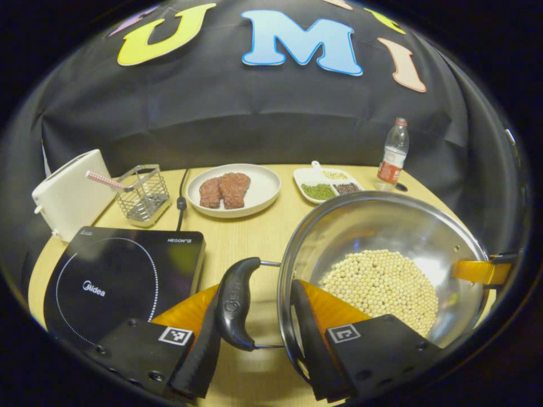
In this image, the depth of the point at (365, 104) is roughly 43.3 cm.
The camera sees the point at (116, 284) at a depth of 13.8 cm.
Going straight from the point at (397, 250) to the point at (192, 183) covers 45.9 cm.
Comparing how far the point at (387, 164) and the point at (309, 125) are from the camera, the nearer is the point at (387, 164).
Between the point at (192, 183) and the point at (397, 250), the lens is nearest to the point at (397, 250).
The point at (150, 134) lies at roughly 42.5 cm from the camera.
